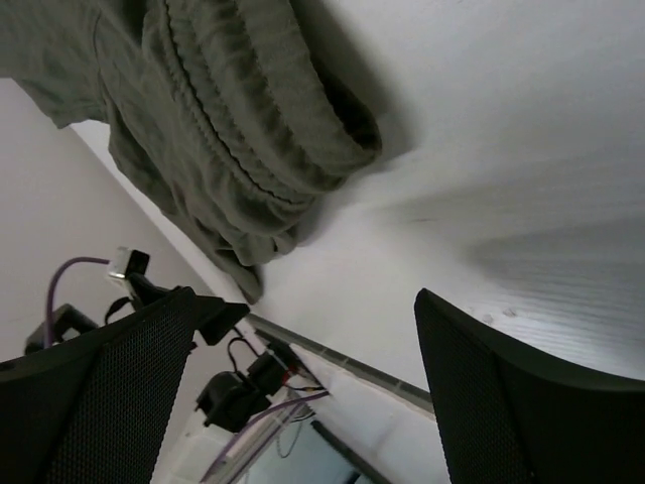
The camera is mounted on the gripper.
> Of the two, the surface at (293, 46) and the surface at (570, 347), which is closest to the camera?
the surface at (293, 46)
> Of the two, the surface at (361, 210) and the surface at (540, 167), which is closest to the camera?
the surface at (540, 167)
> Of the two, the surface at (69, 253) and the surface at (545, 129), which is closest to the camera?
the surface at (545, 129)
> Length of the straight line joining the surface at (545, 129) and the surface at (293, 46)?
72 mm
